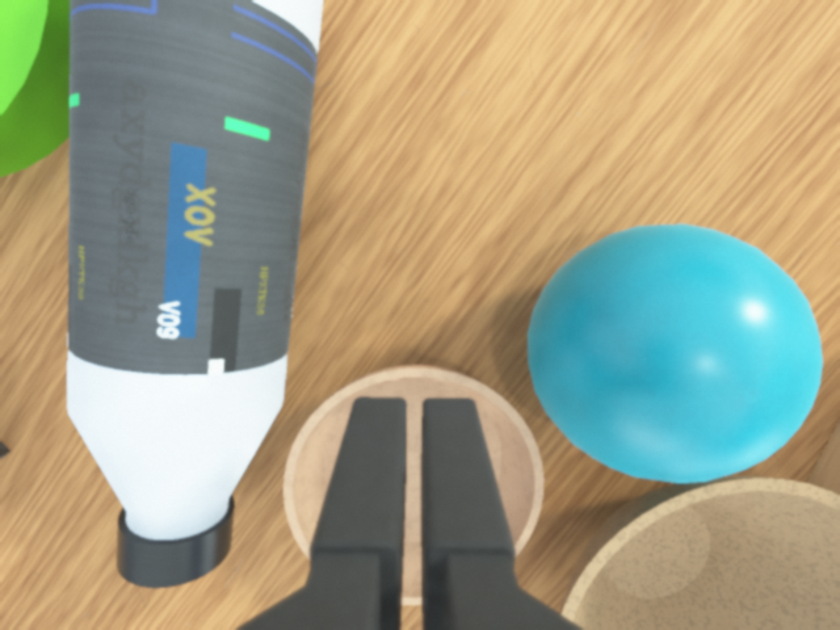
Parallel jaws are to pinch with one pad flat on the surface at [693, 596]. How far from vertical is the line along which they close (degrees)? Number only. 48
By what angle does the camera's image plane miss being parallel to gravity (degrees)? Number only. 79
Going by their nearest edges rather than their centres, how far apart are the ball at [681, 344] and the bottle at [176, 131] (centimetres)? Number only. 6.6
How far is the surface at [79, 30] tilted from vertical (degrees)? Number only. 51
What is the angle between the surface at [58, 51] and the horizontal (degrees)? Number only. 90
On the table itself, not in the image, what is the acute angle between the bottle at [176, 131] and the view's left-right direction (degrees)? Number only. 81
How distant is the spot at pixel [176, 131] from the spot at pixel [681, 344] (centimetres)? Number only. 10.8
